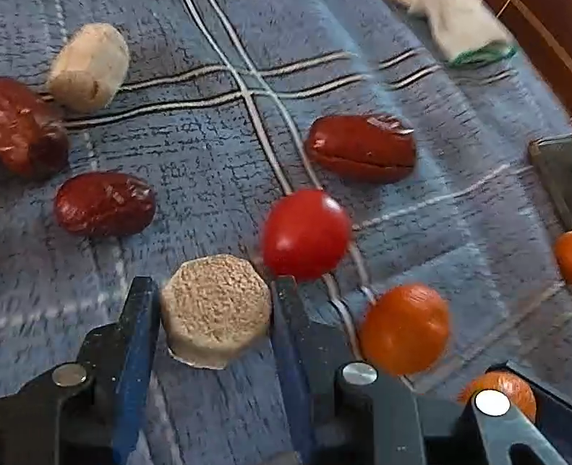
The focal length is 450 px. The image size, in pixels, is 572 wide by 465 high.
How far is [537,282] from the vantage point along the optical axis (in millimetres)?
199

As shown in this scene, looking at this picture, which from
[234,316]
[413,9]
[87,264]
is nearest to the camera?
[234,316]

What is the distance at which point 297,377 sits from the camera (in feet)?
0.28

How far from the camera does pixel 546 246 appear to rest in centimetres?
20.9

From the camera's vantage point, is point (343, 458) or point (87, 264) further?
point (87, 264)

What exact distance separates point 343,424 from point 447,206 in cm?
15.6

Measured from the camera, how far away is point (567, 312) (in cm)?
19.1

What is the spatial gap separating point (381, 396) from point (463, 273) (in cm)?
13.3

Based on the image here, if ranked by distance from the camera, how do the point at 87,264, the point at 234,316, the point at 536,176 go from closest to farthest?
the point at 234,316, the point at 87,264, the point at 536,176

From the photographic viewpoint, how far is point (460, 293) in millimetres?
187

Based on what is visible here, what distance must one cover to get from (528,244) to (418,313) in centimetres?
10.4

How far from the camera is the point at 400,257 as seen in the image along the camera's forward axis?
18.3cm

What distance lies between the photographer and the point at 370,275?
0.17 meters

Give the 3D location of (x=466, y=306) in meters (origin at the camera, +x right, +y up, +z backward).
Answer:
(0.081, -0.034, -0.186)

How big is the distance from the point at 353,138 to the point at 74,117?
4.37 inches

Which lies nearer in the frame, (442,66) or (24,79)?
(24,79)

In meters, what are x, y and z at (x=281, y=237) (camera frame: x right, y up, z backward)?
(-0.001, -0.002, -0.144)

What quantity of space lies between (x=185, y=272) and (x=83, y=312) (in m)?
0.04

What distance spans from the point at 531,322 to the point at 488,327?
31 mm

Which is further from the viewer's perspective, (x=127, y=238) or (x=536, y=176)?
(x=536, y=176)

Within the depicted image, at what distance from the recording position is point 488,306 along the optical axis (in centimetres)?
19.1

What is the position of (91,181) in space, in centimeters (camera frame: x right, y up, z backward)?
(-6.0, 1.5, -12.9)

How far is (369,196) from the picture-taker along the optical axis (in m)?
0.19
